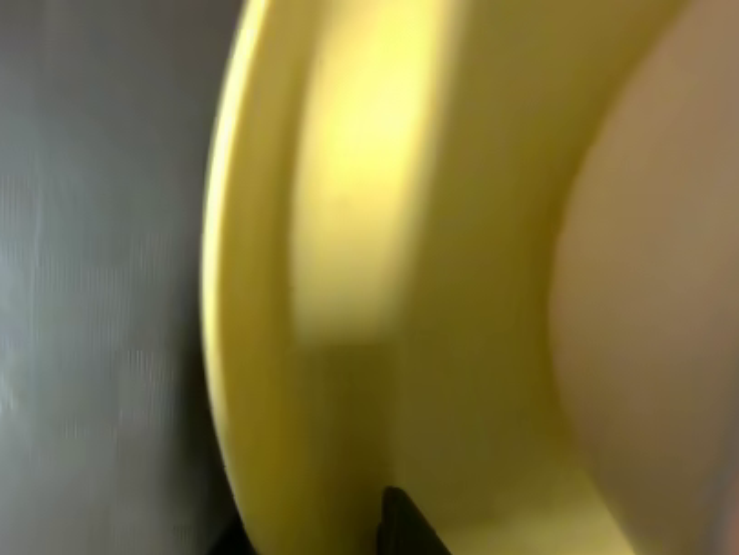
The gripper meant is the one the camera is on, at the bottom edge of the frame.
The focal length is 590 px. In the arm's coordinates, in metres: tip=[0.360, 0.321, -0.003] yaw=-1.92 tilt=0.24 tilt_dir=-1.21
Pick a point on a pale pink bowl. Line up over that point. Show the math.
Pale pink bowl: pixel (685, 274)
Going straight down, the gripper lands at: (312, 543)
Gap right in the image: about 0.056 m
Gap up in the image: about 0.043 m
Image right, in the arm's axes = (cos(yaw), sin(yaw)) = (cos(-1.92), sin(-1.92)) = (-0.342, -0.940)
Image up, in the arm's axes = (-sin(yaw), cos(yaw)) = (0.940, -0.342)
Move = gap right * image right + gap up * image up = 0.056 * (-0.342, -0.940) + 0.043 * (0.940, -0.342) = (0.021, -0.067) m
Target = tip + move = (0.360, 0.321) + (0.021, -0.067) = (0.381, 0.254) m
Distance to move = sqrt(0.021^2 + (-0.067)^2) = 0.070 m
Lined up before the move (within 0.02 m)? 0.070 >= 0.02, so no
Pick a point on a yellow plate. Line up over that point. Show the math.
Yellow plate: pixel (374, 274)
Going straight down, the gripper lands at: (312, 543)
Gap right in the image: about 0.009 m
Gap up in the image: about 0.044 m
Image right, in the arm's axes = (cos(yaw), sin(yaw)) = (cos(-1.92), sin(-1.92)) = (-0.342, -0.940)
Image up, in the arm's axes = (-sin(yaw), cos(yaw)) = (0.940, -0.342)
Move = gap right * image right + gap up * image up = 0.009 * (-0.342, -0.940) + 0.044 * (0.940, -0.342) = (0.038, -0.024) m
Target = tip + move = (0.360, 0.321) + (0.038, -0.024) = (0.398, 0.297) m
Distance to move = sqrt(0.038^2 + (-0.024)^2) = 0.045 m
Lined up before the move (within 0.02 m)? 0.045 >= 0.02, so no
